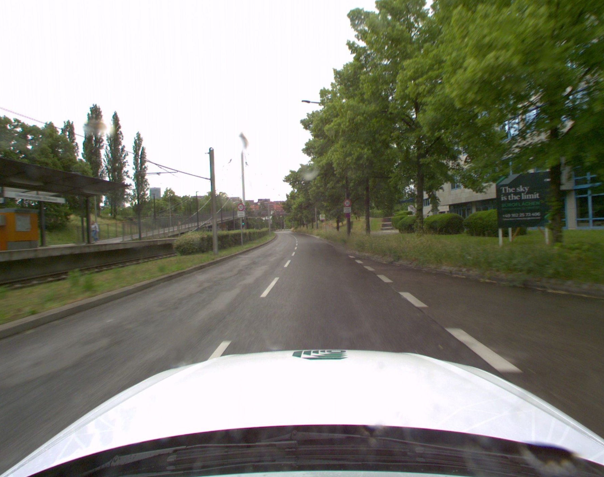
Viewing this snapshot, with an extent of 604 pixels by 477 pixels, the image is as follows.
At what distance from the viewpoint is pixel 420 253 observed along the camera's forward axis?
13.2 meters

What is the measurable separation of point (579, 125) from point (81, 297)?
11.9 m

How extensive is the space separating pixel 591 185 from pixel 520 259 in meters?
3.56

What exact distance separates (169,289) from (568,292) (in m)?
9.82

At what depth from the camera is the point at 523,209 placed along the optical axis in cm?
1768

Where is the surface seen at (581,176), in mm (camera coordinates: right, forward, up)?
(7908, 8831, 1725)

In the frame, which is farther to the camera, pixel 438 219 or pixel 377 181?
pixel 438 219

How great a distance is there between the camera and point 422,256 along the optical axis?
12.8 m

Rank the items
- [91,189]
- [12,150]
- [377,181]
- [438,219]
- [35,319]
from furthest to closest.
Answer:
[12,150] → [438,219] → [377,181] → [91,189] → [35,319]

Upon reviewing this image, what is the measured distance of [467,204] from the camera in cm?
3753

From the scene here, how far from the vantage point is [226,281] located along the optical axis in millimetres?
10084

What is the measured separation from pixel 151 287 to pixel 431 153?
12824 mm

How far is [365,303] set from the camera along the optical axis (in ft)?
22.4

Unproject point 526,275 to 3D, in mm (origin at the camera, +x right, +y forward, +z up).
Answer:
(5714, 8103, -934)

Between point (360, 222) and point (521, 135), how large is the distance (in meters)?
65.2

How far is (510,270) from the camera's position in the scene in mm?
9167

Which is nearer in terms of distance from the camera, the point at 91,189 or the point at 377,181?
the point at 91,189

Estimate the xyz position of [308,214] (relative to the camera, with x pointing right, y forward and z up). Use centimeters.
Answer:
(140, 6523, 480)

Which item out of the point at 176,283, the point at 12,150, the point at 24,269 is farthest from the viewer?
the point at 12,150

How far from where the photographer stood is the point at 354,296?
24.7 feet

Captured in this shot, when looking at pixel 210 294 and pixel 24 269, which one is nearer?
pixel 210 294

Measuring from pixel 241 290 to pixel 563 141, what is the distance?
9.43 m

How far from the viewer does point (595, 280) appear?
24.0 feet
